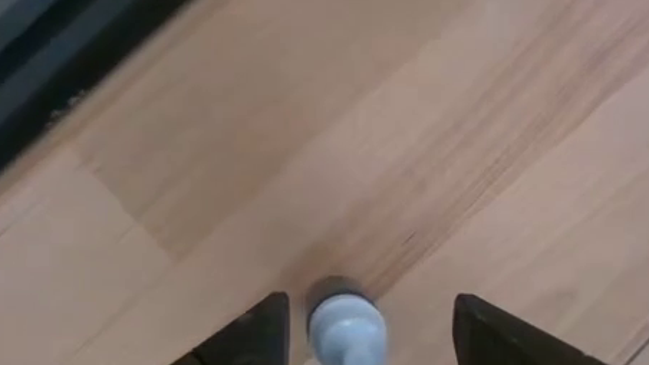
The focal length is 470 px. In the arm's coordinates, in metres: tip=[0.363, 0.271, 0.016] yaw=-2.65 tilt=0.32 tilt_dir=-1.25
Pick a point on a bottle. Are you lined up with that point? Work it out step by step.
Bottle: pixel (346, 324)
Spot straight below the gripper: (373, 330)
Gap right in the picture ≈ -0.006 m
Gap up in the picture ≈ 0.002 m
Picture right, in the arm's axes = (cos(yaw), sin(yaw)) = (cos(-2.65), sin(-2.65)) = (-0.882, -0.472)
Picture up, in the arm's axes = (-sin(yaw), cos(yaw)) = (0.472, -0.882)
Move = gap right × picture right + gap up × picture up = -0.006 × (-0.882, -0.472) + 0.002 × (0.472, -0.882) = (0.006, 0.001) m
Target = tip + move = (0.363, 0.271) + (0.006, 0.001) = (0.369, 0.272) m
Distance to move = √(0.006² + 0.001²) = 0.006 m
Lined up (within 0.02 m)? 0.006 < 0.02, so yes
